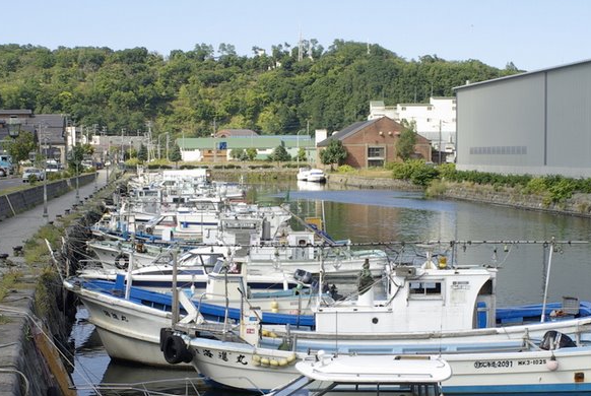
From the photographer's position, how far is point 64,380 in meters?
18.0

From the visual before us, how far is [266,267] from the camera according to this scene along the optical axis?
1249 inches

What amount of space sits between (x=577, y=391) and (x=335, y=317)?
18.9 feet

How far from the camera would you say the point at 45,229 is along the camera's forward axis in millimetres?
40423

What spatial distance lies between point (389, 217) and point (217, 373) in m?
55.0

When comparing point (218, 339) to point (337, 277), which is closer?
point (218, 339)

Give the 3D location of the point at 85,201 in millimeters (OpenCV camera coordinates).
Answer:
(-13739, 230, 66390)

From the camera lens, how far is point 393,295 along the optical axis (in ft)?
80.0

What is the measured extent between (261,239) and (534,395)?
1559 cm

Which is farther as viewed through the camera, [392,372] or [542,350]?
[542,350]

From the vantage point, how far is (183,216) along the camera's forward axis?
49513 millimetres

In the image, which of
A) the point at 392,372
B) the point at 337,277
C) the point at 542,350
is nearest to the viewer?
the point at 392,372

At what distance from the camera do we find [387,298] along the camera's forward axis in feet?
80.8

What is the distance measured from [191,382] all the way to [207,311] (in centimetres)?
251

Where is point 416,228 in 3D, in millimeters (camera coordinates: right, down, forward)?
(7923, 2041, 67238)

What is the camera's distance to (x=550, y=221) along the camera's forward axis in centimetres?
7172

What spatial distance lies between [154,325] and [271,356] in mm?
4759

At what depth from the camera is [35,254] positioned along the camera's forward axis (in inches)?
1253

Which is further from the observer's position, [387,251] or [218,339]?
[387,251]

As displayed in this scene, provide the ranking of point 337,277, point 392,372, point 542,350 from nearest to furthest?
point 392,372, point 542,350, point 337,277

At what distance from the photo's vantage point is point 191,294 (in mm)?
27415

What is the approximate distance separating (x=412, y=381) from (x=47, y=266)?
53.0 ft

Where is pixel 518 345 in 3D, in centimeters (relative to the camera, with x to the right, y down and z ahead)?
(513, 341, 2370)
